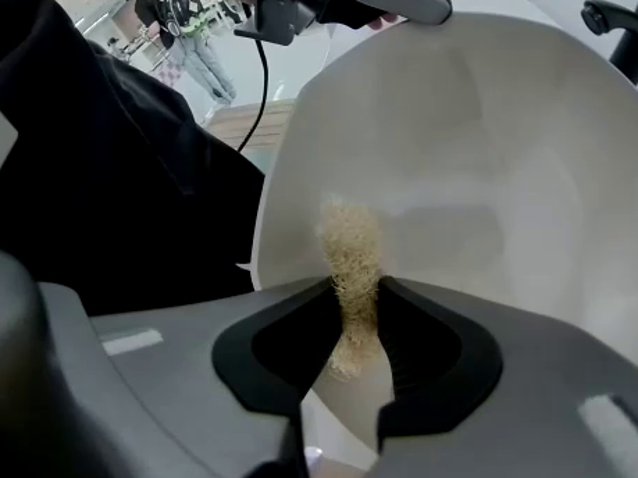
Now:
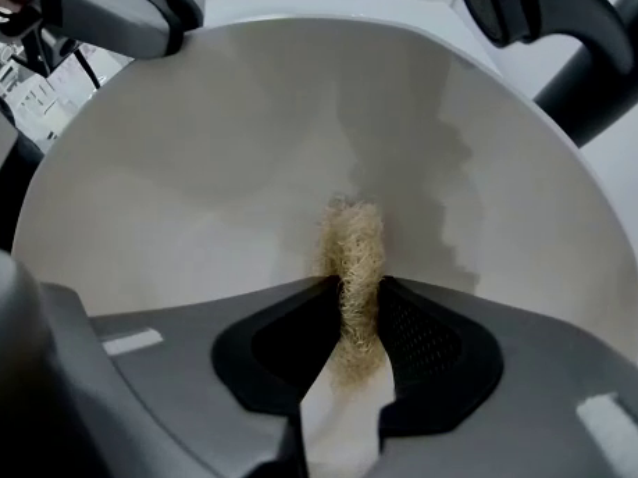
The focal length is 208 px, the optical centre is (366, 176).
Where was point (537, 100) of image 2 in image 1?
[612, 58]
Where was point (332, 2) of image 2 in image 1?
hidden
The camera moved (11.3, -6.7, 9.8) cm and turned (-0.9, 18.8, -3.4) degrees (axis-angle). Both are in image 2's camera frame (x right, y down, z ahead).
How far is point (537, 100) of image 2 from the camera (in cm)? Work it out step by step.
In image 1: (612, 58)
Lens distortion: too large to triangulate
Depth by eye ~ 9.2 cm
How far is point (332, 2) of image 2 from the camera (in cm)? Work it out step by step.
In image 1: hidden, so can't triangulate
Depth by eye ~ 26.6 cm
